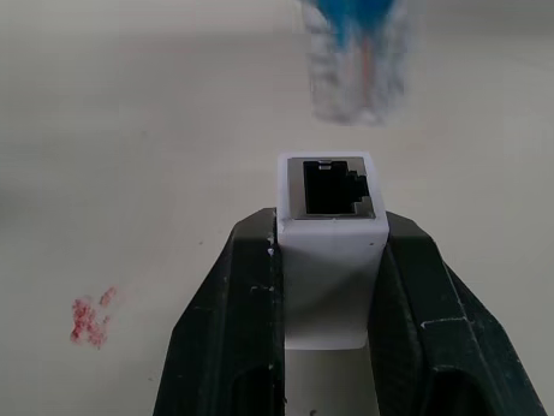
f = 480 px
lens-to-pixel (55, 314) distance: 107 millimetres
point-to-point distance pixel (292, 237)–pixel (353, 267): 12 millimetres
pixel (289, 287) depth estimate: 83 millimetres
